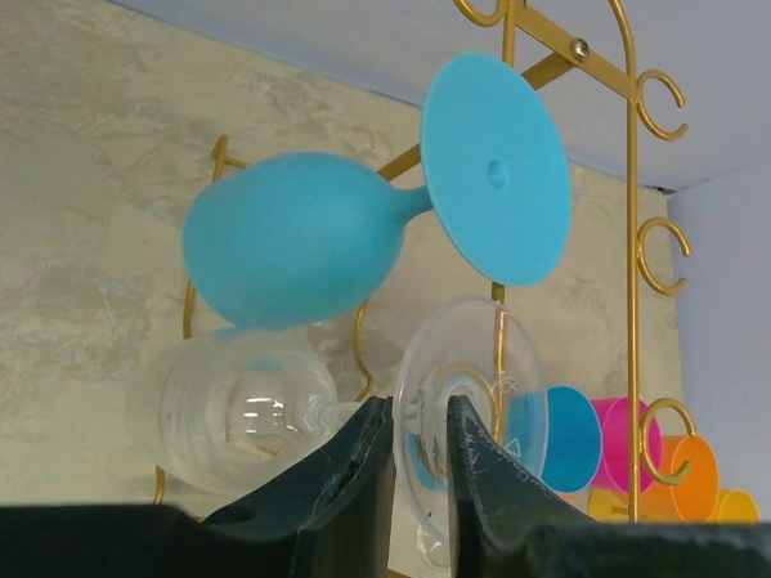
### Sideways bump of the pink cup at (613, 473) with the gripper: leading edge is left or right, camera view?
Right.

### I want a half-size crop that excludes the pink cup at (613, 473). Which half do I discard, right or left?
Right.

